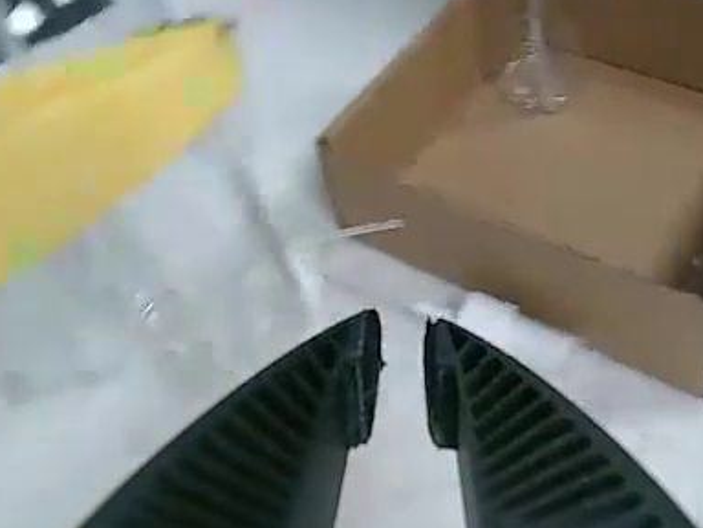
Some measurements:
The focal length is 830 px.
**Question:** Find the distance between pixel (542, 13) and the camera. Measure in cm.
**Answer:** 35.0

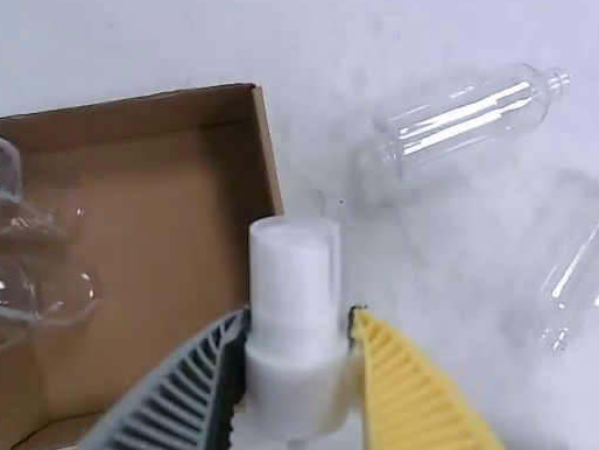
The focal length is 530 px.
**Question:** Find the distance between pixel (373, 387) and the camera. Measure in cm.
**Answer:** 10.5

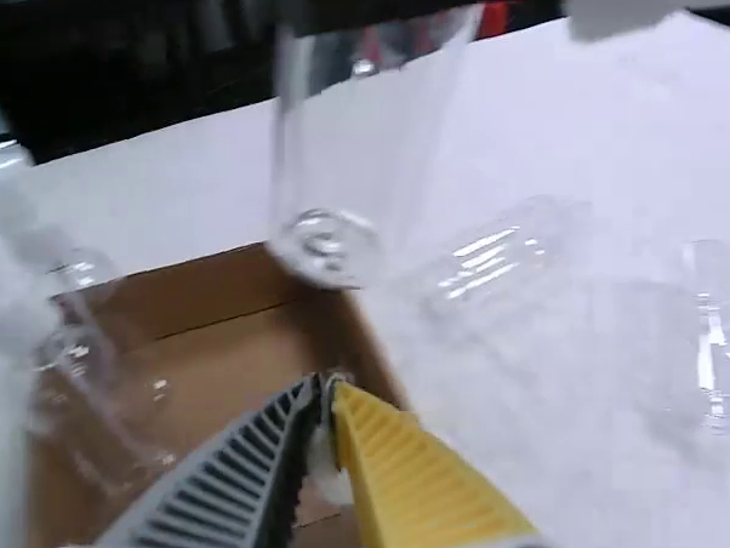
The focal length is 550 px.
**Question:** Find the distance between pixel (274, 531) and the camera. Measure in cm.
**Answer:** 8.9

